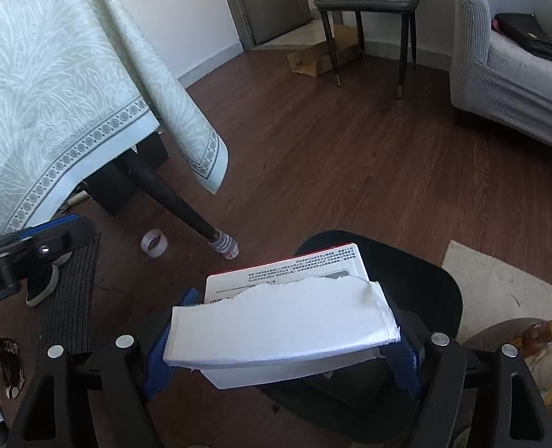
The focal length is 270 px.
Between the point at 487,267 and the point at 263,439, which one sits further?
the point at 487,267

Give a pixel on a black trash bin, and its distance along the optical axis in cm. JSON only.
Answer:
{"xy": [432, 283], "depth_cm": 28.5}

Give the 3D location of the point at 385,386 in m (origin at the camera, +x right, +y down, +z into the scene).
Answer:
(0.202, 0.307, 0.398)

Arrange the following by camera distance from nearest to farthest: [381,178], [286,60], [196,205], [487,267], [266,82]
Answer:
[487,267], [381,178], [196,205], [266,82], [286,60]

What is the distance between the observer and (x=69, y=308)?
0.712m

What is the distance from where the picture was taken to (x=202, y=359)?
0.070 m

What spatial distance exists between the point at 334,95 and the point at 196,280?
917 millimetres

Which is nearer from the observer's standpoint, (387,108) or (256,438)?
(256,438)

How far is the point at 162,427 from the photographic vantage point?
1.465ft

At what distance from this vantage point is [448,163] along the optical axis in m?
0.686

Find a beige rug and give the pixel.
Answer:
(507, 283)

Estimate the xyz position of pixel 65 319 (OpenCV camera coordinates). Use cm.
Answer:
(-76.5, 35.3, 68.8)

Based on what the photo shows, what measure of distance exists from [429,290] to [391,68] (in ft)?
4.196

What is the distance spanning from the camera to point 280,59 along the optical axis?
57.50 inches

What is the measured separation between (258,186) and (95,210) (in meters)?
0.780

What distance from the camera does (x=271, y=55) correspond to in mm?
1542

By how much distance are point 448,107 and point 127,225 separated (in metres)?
1.348

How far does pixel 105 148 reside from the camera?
0.266 metres

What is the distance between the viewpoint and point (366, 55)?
125.6 cm

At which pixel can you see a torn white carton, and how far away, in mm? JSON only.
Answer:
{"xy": [282, 321], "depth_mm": 77}
